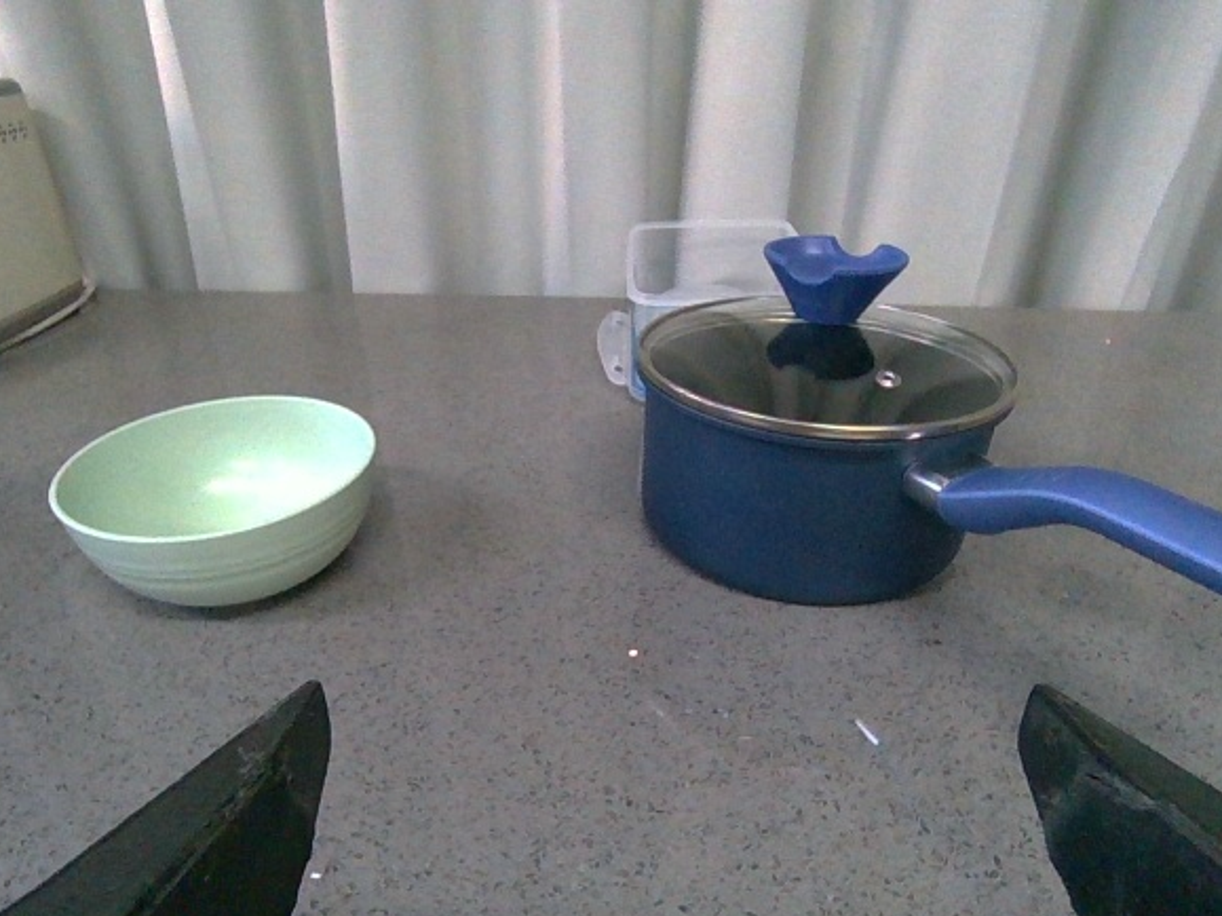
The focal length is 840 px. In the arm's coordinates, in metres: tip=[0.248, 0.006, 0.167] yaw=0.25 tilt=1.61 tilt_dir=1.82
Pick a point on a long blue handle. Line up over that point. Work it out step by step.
Long blue handle: pixel (1187, 537)
Spot straight below the gripper: below the image
Gap right in the image ≈ 0.170 m
Gap up in the image ≈ 0.140 m
Image right, in the arm's axes = (cos(yaw), sin(yaw)) = (cos(0.25), sin(0.25)) = (0.969, 0.247)
Image up, in the arm's axes = (-sin(yaw), cos(yaw)) = (-0.247, 0.969)
Move = gap right × image right + gap up × image up = 0.170 × (0.969, 0.247) + 0.140 × (-0.247, 0.969) = (0.130, 0.178) m
New position = tip + move = (0.248, 0.006) + (0.130, 0.178) = (0.378, 0.184) m
Distance to move = √(0.130² + 0.178²) = 0.220 m
Lined up before the move (within 0.02 m)? 0.220 ≥ 0.02, so no
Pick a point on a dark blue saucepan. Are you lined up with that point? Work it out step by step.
Dark blue saucepan: pixel (815, 473)
Spot straight below the gripper: below the image
Gap right in the image ≈ 0.079 m
Gap up in the image ≈ 0.224 m
Image right, in the arm's axes = (cos(yaw), sin(yaw)) = (cos(0.25), sin(0.25)) = (0.969, 0.247)
Image up, in the arm's axes = (-sin(yaw), cos(yaw)) = (-0.247, 0.969)
Move = gap right × image right + gap up × image up = 0.079 × (0.969, 0.247) + 0.224 × (-0.247, 0.969) = (0.021, 0.237) m
New position = tip + move = (0.248, 0.006) + (0.021, 0.237) = (0.269, 0.243) m
Distance to move = √(0.021² + 0.237²) = 0.238 m
Lined up (within 0.02 m)? 0.238 ≥ 0.02, so no
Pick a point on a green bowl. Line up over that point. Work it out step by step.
Green bowl: pixel (212, 501)
Spot straight below the gripper: below the image
Gap right in the image ≈ -0.202 m
Gap up in the image ≈ 0.299 m
Image right, in the arm's axes = (cos(yaw), sin(yaw)) = (cos(0.25), sin(0.25)) = (0.969, 0.247)
Image up, in the arm's axes = (-sin(yaw), cos(yaw)) = (-0.247, 0.969)
Move = gap right × image right + gap up × image up = -0.202 × (0.969, 0.247) + 0.299 × (-0.247, 0.969) = (-0.270, 0.240) m
New position = tip + move = (0.248, 0.006) + (-0.270, 0.240) = (-0.022, 0.246) m
Distance to move = √((-0.270)² + 0.240²) = 0.361 m
Lined up before the move (within 0.02 m)? 0.361 ≥ 0.02, so no
